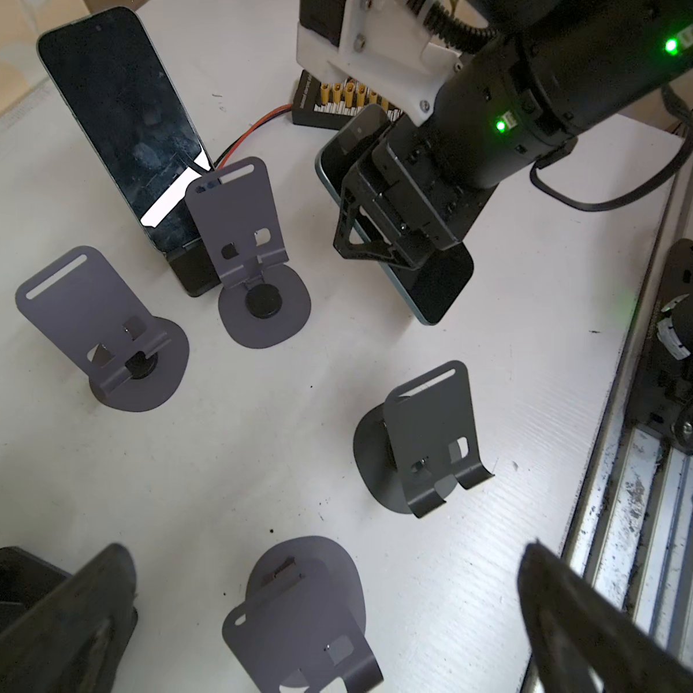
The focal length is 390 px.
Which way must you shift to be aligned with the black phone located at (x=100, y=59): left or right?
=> Looks like left.
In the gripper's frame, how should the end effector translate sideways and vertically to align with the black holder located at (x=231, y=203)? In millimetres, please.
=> Aligning the claw with the black holder located at (x=231, y=203) in gripper coordinates takes 67 mm to the left and 48 mm up.
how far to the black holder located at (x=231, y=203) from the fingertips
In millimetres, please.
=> That's about 235 mm.
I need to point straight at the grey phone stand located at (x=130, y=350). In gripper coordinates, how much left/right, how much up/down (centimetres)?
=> It's 14.5 cm to the left and 4.4 cm down.
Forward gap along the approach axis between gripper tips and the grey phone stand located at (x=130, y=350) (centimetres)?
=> The grey phone stand located at (x=130, y=350): 19.1 cm.
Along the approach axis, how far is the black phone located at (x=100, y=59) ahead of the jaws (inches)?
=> 10.0 in in the pointing direction.
